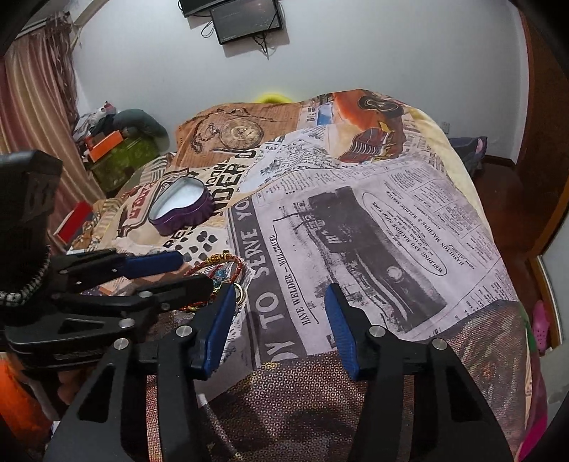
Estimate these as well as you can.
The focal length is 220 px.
farther from lens, point 314,290 or point 188,87: Point 188,87.
Euclidean point 221,235–point 411,250: 7.1 inches.
sensor-to-point 221,235 distance: 8.3 inches.
straight-line distance point 188,87 to point 314,290: 64.9 inches.
point 184,106 depth (from camera): 51.8 inches.
